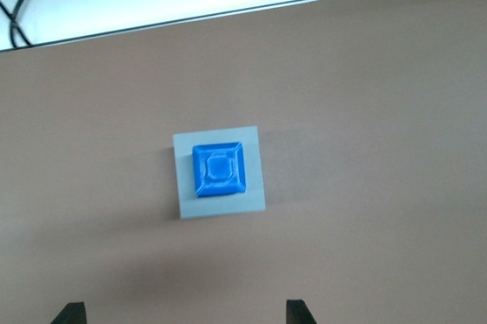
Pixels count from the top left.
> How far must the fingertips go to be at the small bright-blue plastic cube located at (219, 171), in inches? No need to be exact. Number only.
6
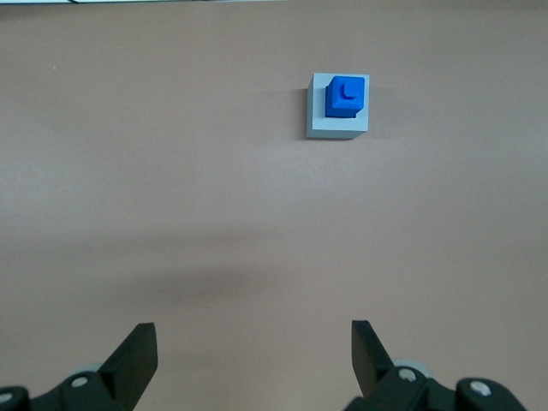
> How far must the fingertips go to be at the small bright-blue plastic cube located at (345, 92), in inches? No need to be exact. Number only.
16
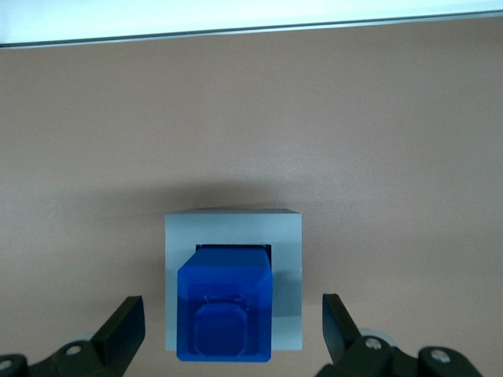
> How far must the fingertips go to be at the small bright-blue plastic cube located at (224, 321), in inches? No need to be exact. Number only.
1
